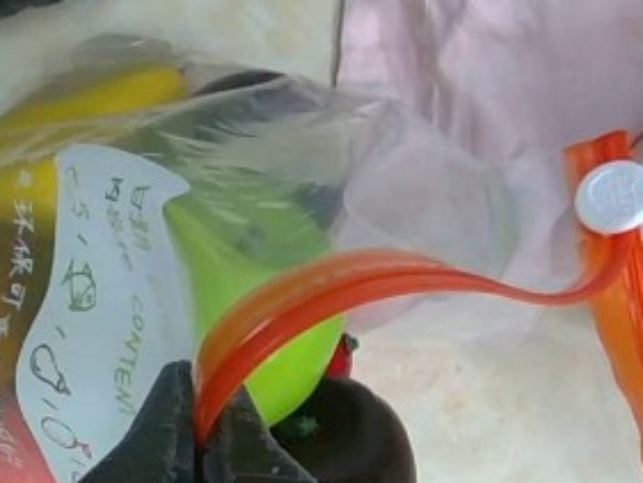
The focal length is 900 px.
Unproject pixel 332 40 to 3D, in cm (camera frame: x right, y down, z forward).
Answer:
(0.4, -8.6, 39.1)

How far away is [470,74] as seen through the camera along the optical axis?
36.5 centimetres

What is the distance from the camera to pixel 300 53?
15.19 inches

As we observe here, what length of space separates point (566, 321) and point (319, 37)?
167mm

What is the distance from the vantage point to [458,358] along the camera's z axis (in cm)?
40.0

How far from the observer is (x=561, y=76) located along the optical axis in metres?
0.367

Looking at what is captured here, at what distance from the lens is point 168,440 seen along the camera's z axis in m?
0.108

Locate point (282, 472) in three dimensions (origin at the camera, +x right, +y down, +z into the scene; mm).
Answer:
(-5, 26, 100)

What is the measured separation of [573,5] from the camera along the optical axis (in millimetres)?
354

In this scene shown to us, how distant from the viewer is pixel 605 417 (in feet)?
1.372

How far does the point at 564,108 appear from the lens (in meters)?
0.371

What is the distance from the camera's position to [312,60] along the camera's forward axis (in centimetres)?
38.7

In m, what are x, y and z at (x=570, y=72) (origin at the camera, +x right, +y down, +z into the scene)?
(0.096, -0.066, 0.366)
